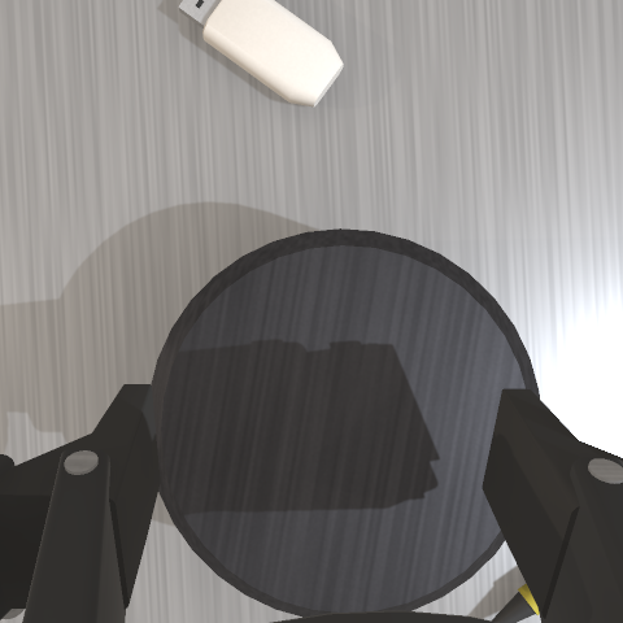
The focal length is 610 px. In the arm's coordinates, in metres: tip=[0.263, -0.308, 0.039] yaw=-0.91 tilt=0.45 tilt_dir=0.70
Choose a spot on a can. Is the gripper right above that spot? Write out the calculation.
Can: at (336, 422)
Spot straight below the gripper: (317, 422)
Error right in the picture: about 0.004 m
Error up in the picture: about 0.001 m
Picture right, in the arm's axes = (cos(yaw), sin(yaw)) = (cos(-0.91), sin(-0.91)) = (0.614, -0.790)
Picture up, in the arm's axes = (-sin(yaw), cos(yaw)) = (0.790, 0.614)
Move = error right * picture right + error up * picture up = 0.004 * (0.614, -0.790) + 0.001 * (0.790, 0.614) = (0.003, -0.003) m
Target = tip + move = (0.263, -0.308) + (0.003, -0.003) = (0.266, -0.311) m
Distance to move = sqrt(0.003^2 + (-0.003)^2) = 0.004 m
Lined up (within 0.02 m)? 0.004 < 0.02, so yes
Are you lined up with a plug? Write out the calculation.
Plug: at (269, 46)
Spot straight below the gripper: (317, 422)
Error right in the picture: about -0.012 m
Error up in the picture: about 0.090 m
Picture right, in the arm's axes = (cos(yaw), sin(yaw)) = (cos(-0.91), sin(-0.91)) = (0.614, -0.790)
Picture up, in the arm's axes = (-sin(yaw), cos(yaw)) = (0.790, 0.614)
Move = error right * picture right + error up * picture up = -0.012 * (0.614, -0.790) + 0.090 * (0.790, 0.614) = (0.064, 0.065) m
Target = tip + move = (0.263, -0.308) + (0.064, 0.065) = (0.327, -0.243) m
Distance to move = sqrt(0.064^2 + 0.065^2) = 0.091 m
Lined up (within 0.02 m)? 0.091 >= 0.02, so no
